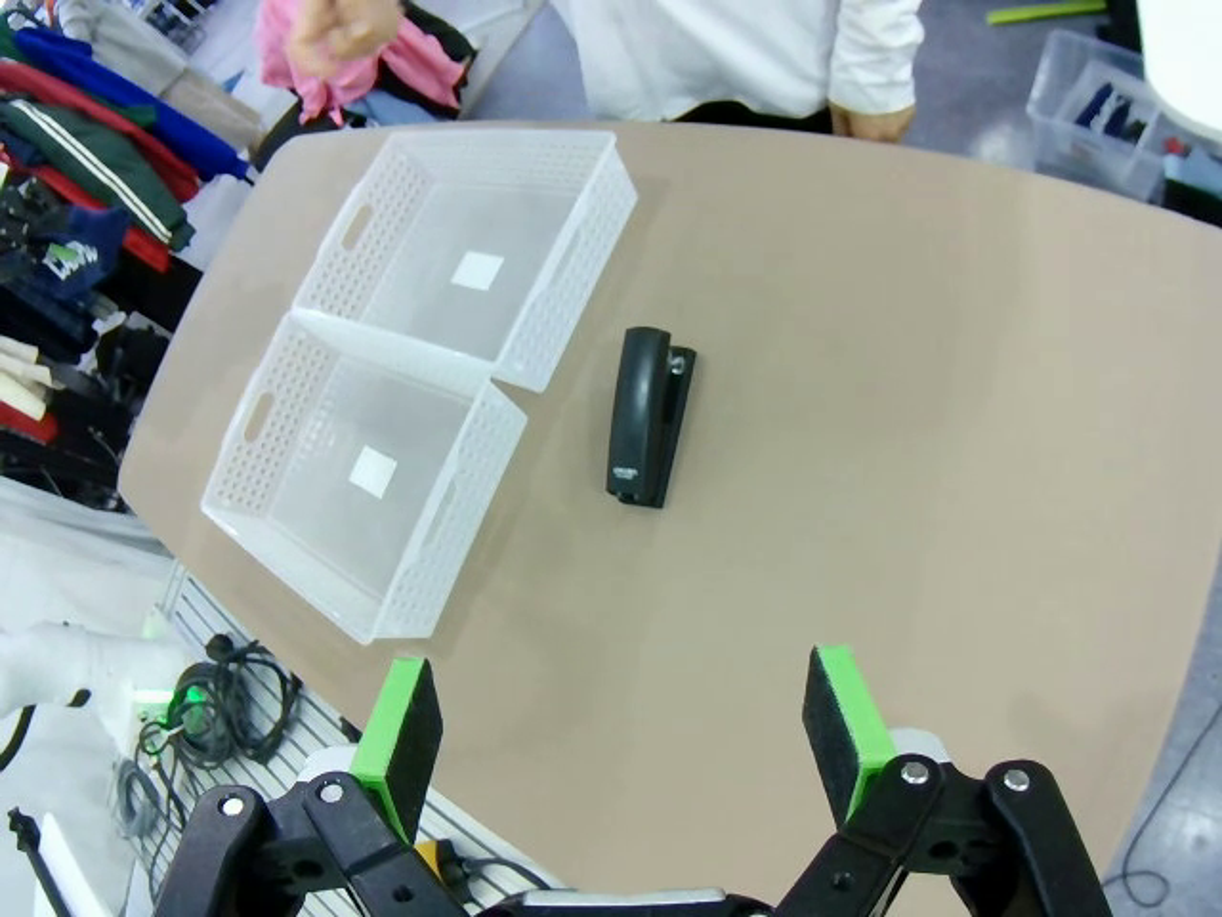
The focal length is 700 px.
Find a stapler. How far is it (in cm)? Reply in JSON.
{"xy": [646, 411], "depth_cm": 44.7}
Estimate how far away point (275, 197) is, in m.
0.867
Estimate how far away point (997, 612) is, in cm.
36.0
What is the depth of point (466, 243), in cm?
63.8
